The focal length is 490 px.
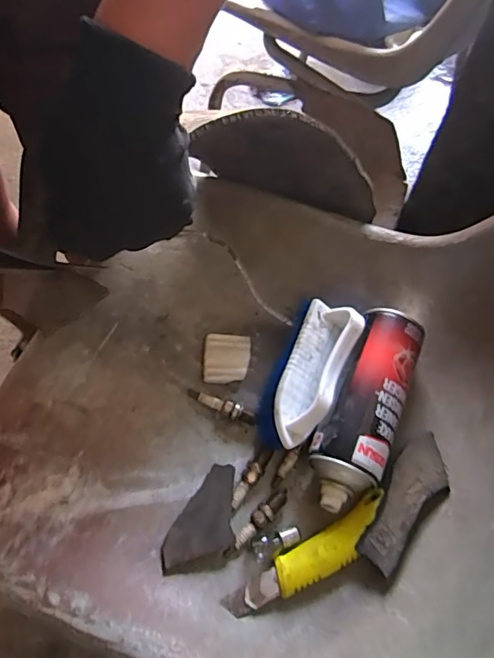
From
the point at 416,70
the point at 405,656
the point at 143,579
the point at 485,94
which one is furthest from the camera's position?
the point at 416,70

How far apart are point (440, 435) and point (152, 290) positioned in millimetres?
317

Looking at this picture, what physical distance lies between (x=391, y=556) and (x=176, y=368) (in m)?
0.251

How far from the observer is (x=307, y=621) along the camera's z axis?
0.389 m

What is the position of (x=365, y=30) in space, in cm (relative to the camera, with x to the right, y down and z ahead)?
(16.4, -41.4, 68.3)

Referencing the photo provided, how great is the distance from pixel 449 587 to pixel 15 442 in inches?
14.53

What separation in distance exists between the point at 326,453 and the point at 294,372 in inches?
3.12

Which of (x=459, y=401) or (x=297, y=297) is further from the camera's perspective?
(x=297, y=297)

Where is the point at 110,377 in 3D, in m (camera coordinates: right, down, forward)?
(-0.129, 0.046, 0.464)

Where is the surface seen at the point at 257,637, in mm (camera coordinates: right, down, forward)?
(8, 235, 374)

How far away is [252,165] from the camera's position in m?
0.505

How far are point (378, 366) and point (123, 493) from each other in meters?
0.250

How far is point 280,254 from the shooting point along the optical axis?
538 mm

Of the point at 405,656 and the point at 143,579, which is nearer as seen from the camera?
the point at 405,656

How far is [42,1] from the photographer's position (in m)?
0.351

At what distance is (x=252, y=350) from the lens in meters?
0.508

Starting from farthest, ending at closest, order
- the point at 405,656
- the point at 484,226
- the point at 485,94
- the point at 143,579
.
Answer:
1. the point at 485,94
2. the point at 484,226
3. the point at 143,579
4. the point at 405,656

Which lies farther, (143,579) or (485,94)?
(485,94)

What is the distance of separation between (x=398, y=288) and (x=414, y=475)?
0.201 meters

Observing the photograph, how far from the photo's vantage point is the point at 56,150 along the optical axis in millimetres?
296

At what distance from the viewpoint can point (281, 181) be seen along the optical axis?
1.713 ft

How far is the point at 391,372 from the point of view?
44.1 cm

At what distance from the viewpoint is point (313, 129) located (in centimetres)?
41.7
